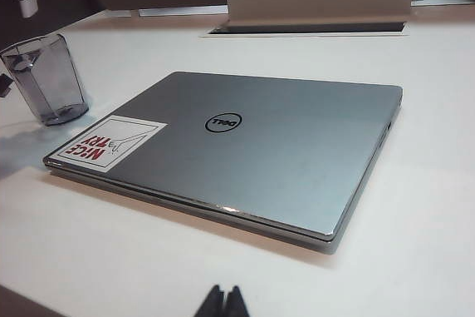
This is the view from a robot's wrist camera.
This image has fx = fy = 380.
Tell me the distance from the viewpoint to the cup at (46,81).
Options: 6.1 inches | 19.4 inches | 9.0 inches | 13.2 inches
19.4 inches

Any idea how wide the cup at (46,81) is?
Options: 3.0 inches | 1.7 inches | 1.0 inches | 0.6 inches
3.0 inches

What is the distance between the camera and the laptop at (257,147)?
Options: 30.1 inches | 6.5 inches | 13.9 inches | 3.0 inches
13.9 inches

